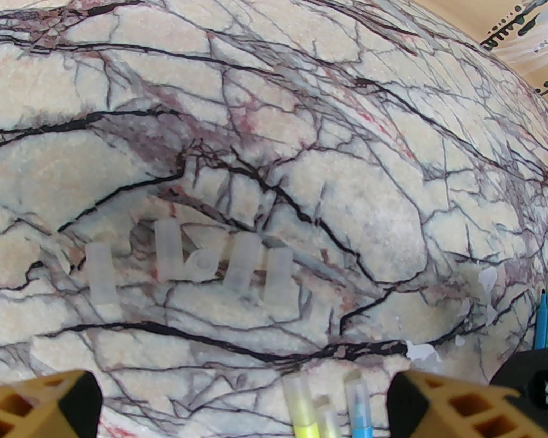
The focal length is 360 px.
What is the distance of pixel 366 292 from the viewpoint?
244mm

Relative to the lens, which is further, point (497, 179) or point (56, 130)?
point (497, 179)

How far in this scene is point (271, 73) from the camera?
10.46 inches

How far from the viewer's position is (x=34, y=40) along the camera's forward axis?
0.668ft

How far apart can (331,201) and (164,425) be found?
18.7 centimetres

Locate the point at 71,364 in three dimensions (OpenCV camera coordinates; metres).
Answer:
(-0.116, 0.086, 0.167)

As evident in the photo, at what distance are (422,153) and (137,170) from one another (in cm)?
24.2

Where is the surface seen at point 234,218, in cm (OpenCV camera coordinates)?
(-2.5, 0.0, 22.4)

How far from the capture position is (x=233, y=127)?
0.241m

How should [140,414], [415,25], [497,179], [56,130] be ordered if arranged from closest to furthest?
[140,414] → [56,130] → [497,179] → [415,25]

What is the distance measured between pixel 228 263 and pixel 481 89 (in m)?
0.411

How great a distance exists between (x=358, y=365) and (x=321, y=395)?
0.035 meters

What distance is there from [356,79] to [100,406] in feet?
1.006

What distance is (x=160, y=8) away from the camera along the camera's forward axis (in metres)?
0.249

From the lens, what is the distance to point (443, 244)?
0.927 feet

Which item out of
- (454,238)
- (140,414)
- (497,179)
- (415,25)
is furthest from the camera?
(415,25)

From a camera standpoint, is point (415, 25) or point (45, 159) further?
point (415, 25)

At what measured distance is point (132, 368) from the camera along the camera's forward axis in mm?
180

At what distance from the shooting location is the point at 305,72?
10.92 inches

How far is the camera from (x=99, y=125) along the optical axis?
0.208 meters

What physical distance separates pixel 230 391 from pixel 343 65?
0.280 meters

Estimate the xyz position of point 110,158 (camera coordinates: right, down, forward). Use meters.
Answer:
(-0.103, -0.039, 0.206)

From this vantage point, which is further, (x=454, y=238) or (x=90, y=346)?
(x=454, y=238)
